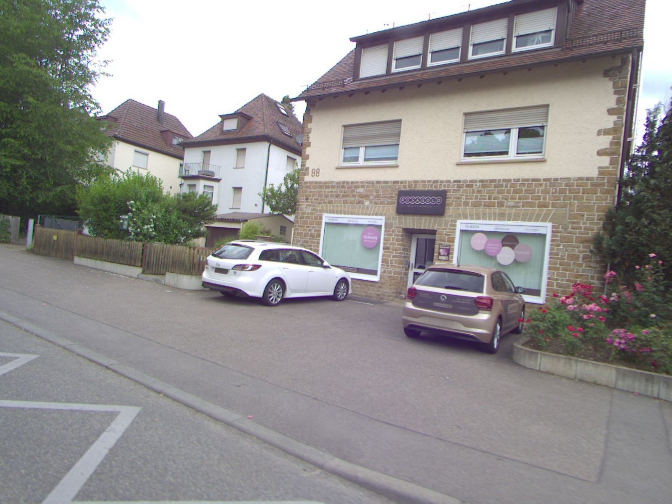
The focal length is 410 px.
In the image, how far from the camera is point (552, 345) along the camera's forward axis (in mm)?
6988

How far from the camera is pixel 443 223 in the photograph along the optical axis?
1233 centimetres

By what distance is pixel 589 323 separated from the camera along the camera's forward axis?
8.09 meters

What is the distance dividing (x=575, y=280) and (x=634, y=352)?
4.48 m

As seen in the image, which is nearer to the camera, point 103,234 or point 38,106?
point 103,234

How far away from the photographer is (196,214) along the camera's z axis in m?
14.4

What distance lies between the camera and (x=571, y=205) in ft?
34.0

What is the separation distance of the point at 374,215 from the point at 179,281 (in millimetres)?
6291

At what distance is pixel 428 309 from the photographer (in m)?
7.13

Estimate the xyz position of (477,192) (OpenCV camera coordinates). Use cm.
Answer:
(410, -166, 1184)

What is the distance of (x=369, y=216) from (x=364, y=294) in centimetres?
253

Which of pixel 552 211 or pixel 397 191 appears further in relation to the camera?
pixel 397 191

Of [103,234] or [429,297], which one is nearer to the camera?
[429,297]

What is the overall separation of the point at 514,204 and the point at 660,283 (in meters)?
3.85

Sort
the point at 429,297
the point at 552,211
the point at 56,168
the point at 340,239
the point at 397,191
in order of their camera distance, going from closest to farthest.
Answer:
the point at 429,297, the point at 552,211, the point at 397,191, the point at 340,239, the point at 56,168

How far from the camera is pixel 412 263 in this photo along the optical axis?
1357 centimetres

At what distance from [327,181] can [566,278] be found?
839 cm

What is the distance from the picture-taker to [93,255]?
13891 millimetres

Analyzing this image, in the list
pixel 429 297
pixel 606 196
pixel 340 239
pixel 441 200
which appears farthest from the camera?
pixel 340 239

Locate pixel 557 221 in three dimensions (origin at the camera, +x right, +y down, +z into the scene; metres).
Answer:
(5.81, -0.78, 10.55)

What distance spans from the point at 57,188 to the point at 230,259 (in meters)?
15.6

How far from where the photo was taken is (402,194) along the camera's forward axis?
13039mm

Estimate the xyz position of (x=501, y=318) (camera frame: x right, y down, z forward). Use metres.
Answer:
(3.00, 1.15, 7.30)
